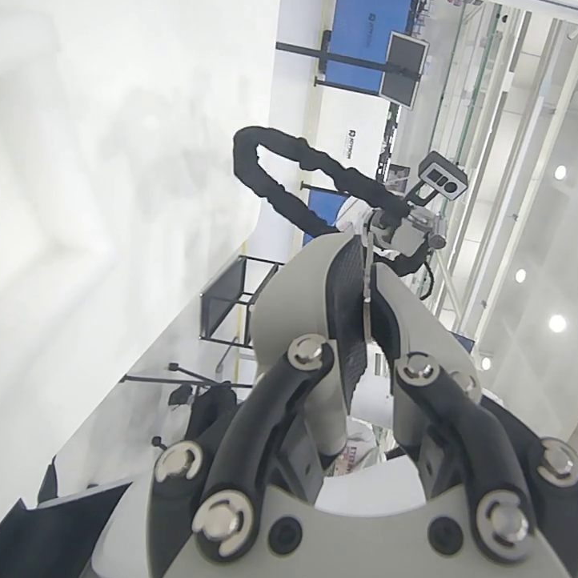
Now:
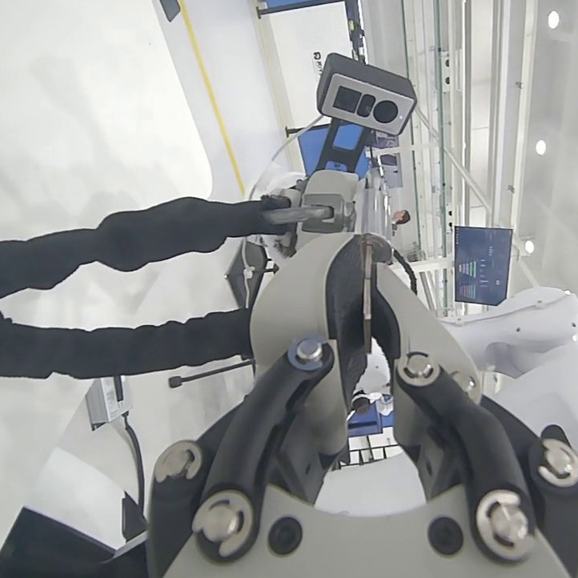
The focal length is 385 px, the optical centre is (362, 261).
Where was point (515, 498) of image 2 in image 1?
on the gripper
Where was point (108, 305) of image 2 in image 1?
[173, 291]
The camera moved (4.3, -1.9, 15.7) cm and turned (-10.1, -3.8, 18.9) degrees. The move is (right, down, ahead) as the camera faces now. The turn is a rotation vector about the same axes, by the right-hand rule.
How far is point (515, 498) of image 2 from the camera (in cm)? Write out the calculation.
Match in image 1: it moves with the camera, so can't triangulate
Depth ≈ 6.1 cm
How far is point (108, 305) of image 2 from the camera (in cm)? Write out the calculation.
Match in image 1: (173, 291)
Lens distortion: too large to triangulate
Depth ≈ 36.5 cm
